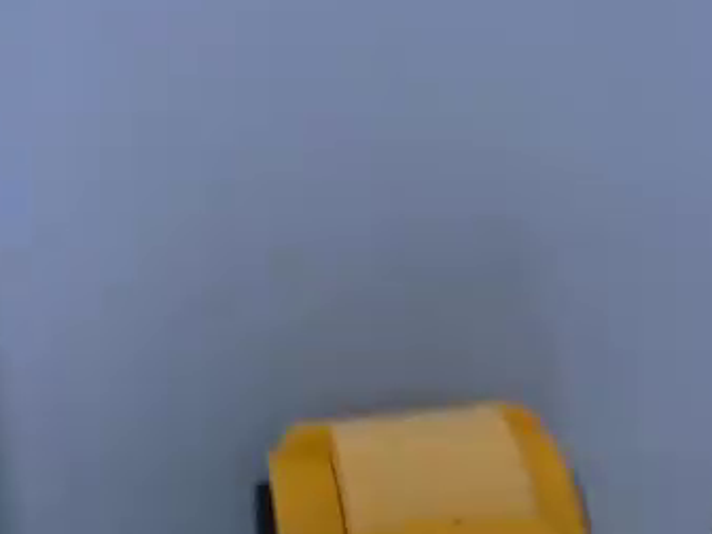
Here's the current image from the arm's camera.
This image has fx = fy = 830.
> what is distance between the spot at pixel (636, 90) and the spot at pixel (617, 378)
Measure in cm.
6.9
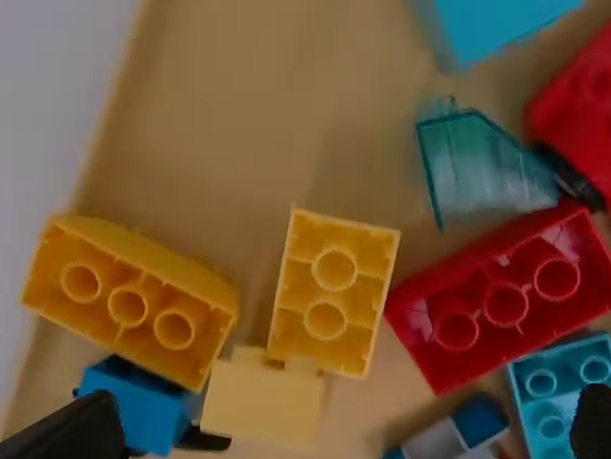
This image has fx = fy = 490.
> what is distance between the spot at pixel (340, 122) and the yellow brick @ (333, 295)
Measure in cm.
5.6
